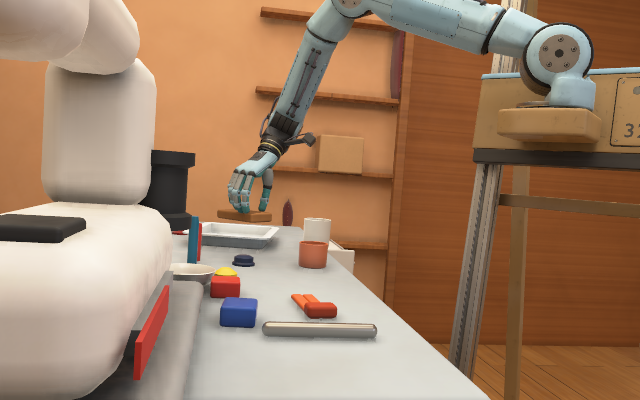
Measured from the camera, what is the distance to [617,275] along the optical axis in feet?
11.39

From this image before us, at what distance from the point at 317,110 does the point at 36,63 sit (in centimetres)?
132.2

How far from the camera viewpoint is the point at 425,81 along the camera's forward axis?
3177mm

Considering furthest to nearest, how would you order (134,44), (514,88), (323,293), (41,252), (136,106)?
(514,88), (323,293), (136,106), (134,44), (41,252)

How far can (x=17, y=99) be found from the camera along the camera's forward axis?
8.206 ft

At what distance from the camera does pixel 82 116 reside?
2.357 ft

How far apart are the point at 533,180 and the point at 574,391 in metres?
1.25

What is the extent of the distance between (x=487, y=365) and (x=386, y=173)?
1.22 meters

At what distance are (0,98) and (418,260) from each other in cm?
233.0

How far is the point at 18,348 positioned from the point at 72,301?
0.05 m

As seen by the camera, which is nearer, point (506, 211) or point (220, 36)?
point (220, 36)

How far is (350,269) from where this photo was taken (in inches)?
82.23

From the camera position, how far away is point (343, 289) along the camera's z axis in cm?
105.7

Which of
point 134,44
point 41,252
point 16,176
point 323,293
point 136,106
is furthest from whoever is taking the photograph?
point 16,176

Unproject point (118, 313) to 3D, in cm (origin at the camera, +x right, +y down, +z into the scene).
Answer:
(-15.6, 8.8, 42.2)

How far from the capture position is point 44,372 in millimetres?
386

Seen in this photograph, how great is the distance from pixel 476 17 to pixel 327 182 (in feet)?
5.77

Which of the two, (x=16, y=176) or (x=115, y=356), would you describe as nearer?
(x=115, y=356)

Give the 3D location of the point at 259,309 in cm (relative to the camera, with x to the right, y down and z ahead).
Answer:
(-9.6, 17.4, 86.6)

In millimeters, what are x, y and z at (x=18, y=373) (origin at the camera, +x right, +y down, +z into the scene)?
(-212, 122, 383)

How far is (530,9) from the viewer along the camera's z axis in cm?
136.9

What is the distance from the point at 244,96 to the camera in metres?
2.67
